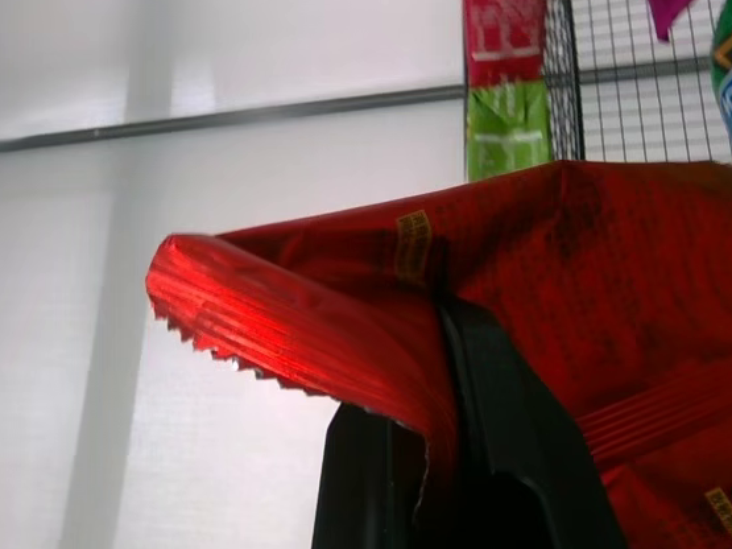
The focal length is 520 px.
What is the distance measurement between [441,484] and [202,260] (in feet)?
0.13

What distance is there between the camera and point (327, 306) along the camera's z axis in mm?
64

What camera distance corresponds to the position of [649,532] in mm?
100

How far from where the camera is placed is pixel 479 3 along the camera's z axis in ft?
0.84

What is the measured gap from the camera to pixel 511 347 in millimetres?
73

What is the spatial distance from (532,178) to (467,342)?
4.7 cm

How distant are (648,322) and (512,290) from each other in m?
0.03

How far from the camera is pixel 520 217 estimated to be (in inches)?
4.07

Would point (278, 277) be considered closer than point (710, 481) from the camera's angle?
Yes

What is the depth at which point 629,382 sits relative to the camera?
113 millimetres

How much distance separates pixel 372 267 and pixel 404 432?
0.03 m

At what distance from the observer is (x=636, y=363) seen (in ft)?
0.37

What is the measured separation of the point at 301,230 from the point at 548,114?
0.24 metres

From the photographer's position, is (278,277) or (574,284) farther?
(574,284)

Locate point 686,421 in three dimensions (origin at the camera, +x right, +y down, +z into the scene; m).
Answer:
(0.068, 0.031, 0.109)

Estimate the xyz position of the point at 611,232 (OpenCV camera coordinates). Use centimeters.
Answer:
(5.4, -0.9, 11.2)

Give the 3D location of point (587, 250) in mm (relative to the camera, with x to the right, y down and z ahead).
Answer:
(48, -5, 112)

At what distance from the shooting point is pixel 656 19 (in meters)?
0.33

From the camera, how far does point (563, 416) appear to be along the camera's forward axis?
0.219 feet

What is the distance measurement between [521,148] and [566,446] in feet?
0.77
